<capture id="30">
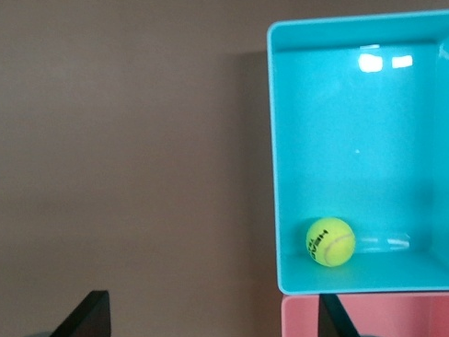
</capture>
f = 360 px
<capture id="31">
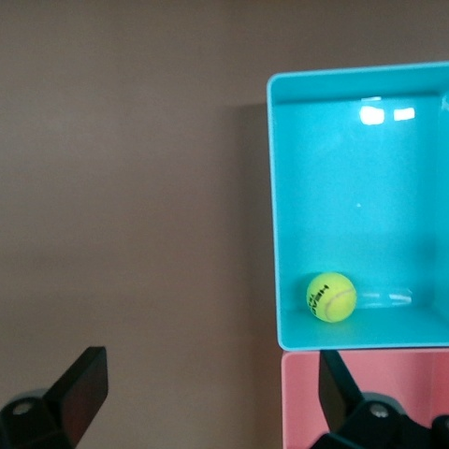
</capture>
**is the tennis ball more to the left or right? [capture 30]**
right

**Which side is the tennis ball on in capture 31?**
right

